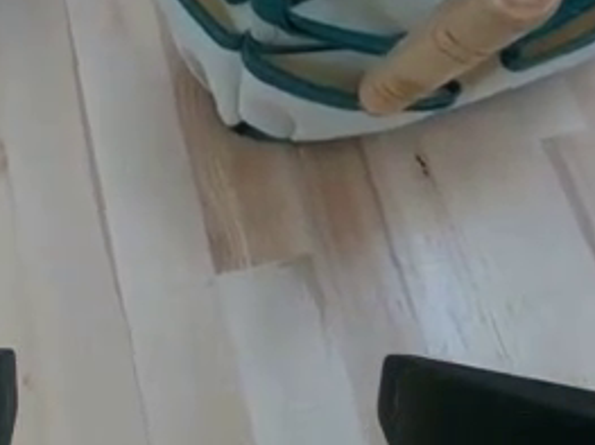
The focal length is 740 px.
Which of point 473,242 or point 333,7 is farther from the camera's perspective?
point 473,242

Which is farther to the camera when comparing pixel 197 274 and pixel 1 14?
pixel 1 14

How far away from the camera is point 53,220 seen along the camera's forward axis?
33.4 cm

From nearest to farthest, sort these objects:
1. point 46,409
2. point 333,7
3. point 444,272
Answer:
point 333,7 → point 46,409 → point 444,272

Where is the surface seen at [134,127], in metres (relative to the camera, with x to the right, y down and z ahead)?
(-0.079, -0.046, 0.352)

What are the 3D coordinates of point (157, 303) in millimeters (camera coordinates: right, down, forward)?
(-63, 37, 324)

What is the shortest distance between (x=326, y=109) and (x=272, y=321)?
0.344ft

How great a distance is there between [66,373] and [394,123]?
173 mm

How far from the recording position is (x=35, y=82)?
358 mm

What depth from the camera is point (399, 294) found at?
33.2 centimetres

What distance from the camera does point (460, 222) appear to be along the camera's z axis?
1.130ft

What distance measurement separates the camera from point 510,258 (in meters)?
0.340

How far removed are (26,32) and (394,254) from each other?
21.6cm

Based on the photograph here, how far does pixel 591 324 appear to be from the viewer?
1.092 ft

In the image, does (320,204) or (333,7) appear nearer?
(333,7)

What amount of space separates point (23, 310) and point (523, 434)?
27.7 centimetres

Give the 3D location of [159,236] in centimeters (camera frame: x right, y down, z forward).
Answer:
(-6.4, 0.6, 33.5)

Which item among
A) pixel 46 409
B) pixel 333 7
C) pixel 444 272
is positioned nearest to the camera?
pixel 333 7

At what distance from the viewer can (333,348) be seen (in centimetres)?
32.3

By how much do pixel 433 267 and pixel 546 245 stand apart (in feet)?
0.158

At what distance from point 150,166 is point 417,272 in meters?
0.130

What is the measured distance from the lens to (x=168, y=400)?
0.310 meters

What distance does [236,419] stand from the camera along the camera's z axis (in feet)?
1.017
